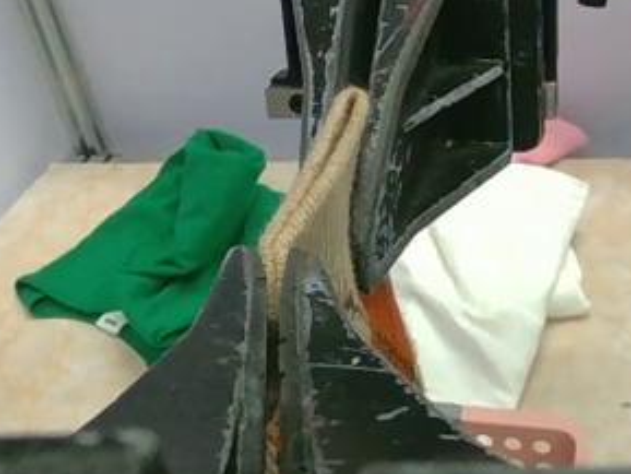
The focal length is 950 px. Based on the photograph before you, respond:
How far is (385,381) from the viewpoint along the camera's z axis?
0.315 feet

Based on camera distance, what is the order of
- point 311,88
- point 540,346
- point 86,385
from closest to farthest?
point 311,88, point 540,346, point 86,385

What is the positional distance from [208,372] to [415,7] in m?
0.12

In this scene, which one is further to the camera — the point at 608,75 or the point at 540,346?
the point at 608,75

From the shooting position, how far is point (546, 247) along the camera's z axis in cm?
67.1

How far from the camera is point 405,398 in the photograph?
0.302 feet

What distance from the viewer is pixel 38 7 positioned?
99.4cm

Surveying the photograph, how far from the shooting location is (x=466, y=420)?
0.51m

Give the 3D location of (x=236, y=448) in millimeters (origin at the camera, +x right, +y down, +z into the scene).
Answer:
(-6, 17, 78)

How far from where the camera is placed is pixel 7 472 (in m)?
0.04

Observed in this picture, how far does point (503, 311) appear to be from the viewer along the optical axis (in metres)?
0.64

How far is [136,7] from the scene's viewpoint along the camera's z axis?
97.6 centimetres

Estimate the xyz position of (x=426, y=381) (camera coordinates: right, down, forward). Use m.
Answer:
(0.071, 0.091, 0.621)

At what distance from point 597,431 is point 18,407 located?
0.41 meters

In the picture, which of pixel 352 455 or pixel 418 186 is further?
pixel 418 186

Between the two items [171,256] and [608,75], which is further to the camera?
[608,75]

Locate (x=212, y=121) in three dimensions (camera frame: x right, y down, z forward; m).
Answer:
(-0.115, -0.129, 1.037)

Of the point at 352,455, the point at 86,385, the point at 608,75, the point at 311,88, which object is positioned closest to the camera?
the point at 352,455

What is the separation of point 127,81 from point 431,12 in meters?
0.89

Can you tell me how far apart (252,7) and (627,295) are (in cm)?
46.5

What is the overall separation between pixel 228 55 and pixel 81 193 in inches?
8.23

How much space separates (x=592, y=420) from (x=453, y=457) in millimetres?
553

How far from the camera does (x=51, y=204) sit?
3.165 feet
